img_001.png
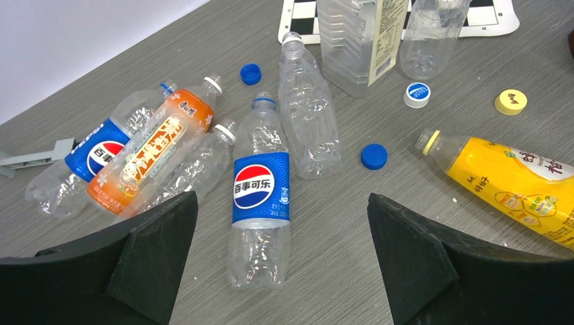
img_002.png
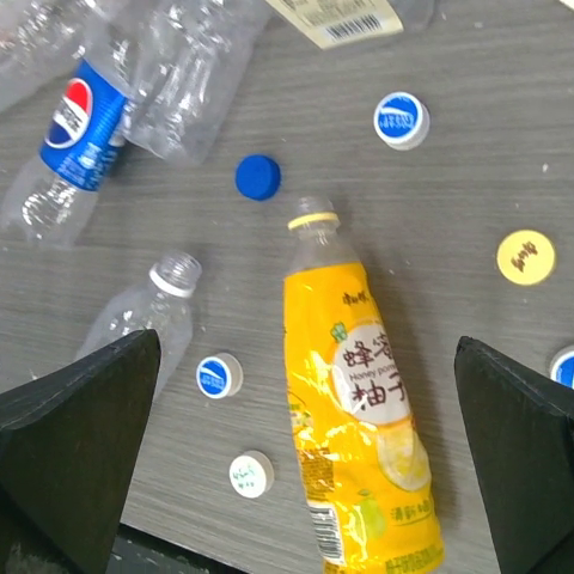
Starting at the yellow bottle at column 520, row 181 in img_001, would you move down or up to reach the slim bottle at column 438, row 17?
Up.
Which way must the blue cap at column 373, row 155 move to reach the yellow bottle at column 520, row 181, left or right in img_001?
Right.
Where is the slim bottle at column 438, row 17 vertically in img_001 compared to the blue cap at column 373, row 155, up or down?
Up.
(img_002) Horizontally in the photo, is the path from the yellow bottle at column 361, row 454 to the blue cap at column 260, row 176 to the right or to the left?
Left.
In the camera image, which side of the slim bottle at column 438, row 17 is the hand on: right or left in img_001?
Left.
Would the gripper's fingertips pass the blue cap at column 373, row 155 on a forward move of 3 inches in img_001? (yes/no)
No.
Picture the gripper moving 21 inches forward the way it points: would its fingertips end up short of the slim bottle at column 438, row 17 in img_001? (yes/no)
No.
